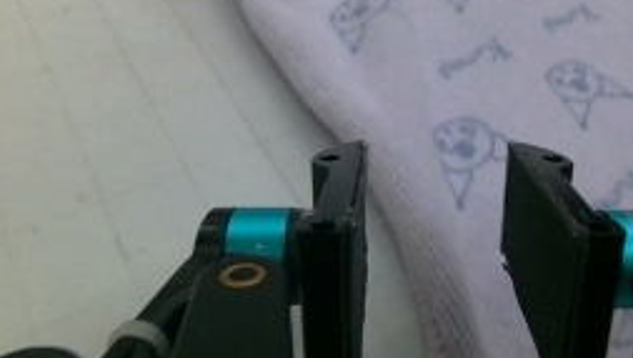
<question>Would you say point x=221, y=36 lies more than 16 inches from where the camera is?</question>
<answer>no</answer>
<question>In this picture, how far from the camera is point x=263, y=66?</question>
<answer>6.4 inches</answer>
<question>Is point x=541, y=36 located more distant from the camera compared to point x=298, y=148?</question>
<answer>yes</answer>
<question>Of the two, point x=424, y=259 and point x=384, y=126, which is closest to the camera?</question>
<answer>point x=424, y=259</answer>
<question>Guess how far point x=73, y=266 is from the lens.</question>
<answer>4.8 inches</answer>
